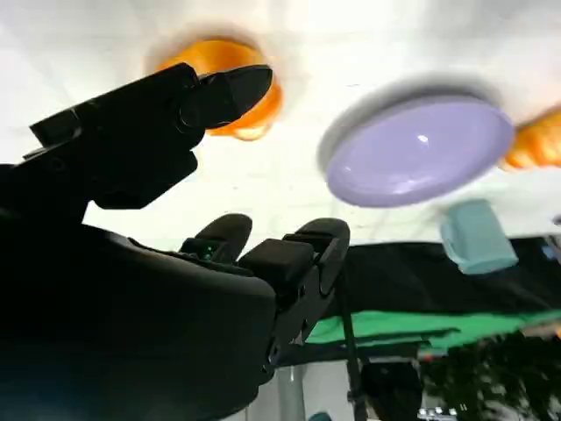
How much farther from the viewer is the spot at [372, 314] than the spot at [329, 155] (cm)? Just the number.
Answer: 44.3
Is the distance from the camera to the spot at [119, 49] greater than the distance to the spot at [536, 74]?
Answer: No.
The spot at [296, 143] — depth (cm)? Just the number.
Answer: 36.0
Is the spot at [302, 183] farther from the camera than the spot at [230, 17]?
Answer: Yes.
